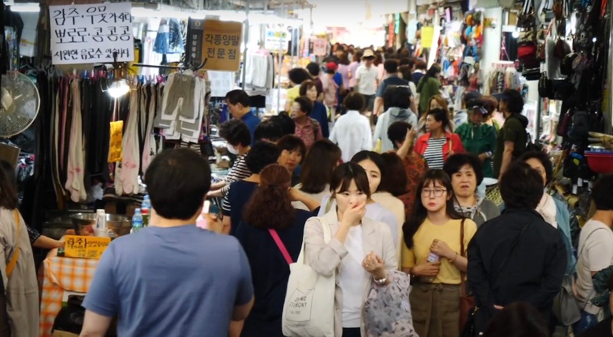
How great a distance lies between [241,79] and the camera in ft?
39.9

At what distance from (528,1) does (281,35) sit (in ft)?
17.6

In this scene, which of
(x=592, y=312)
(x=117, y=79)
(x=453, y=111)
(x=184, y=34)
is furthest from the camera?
(x=453, y=111)

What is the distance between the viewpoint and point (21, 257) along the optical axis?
4859 millimetres

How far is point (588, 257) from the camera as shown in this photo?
488 centimetres

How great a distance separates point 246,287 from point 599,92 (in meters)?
5.10

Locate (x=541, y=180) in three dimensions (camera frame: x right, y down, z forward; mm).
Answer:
(1205, 61, 4277)

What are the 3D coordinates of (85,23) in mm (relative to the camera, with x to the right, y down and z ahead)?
(-1757, -1153, 6637)

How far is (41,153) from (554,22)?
17.4ft

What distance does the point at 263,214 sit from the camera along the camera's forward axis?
14.2 feet

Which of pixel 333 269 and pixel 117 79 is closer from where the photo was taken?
pixel 333 269

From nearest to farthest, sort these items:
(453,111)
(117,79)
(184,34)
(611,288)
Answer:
1. (611,288)
2. (117,79)
3. (184,34)
4. (453,111)

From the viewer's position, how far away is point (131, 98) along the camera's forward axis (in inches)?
290

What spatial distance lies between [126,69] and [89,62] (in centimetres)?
58

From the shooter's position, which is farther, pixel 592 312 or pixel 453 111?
pixel 453 111

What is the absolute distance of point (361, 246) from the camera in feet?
13.3

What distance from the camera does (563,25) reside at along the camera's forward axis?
8.39 meters

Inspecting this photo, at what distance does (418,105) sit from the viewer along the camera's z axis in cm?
1309

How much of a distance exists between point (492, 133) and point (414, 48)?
49.6 feet

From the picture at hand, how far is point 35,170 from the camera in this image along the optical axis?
704cm

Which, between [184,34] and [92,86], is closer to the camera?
[92,86]

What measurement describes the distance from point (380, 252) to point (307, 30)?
73.0 feet

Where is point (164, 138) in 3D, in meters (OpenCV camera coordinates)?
(-1.29, -0.27, 7.60)
